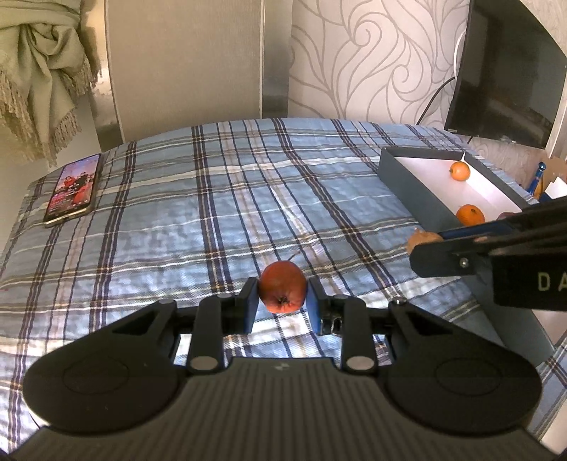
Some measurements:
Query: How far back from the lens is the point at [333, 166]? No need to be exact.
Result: Around 346 millimetres.
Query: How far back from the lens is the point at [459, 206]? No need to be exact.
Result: Around 286 millimetres.
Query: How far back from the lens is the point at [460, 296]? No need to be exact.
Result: Around 186 millimetres.
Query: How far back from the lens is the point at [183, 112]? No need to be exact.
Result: Around 448 millimetres.
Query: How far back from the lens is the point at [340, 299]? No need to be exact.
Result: Around 106 millimetres.
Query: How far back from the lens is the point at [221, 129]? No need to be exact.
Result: Around 374 millimetres.
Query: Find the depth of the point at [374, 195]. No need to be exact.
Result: Roughly 298 millimetres.
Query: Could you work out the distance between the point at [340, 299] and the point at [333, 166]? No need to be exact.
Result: Somewhere around 267 millimetres.
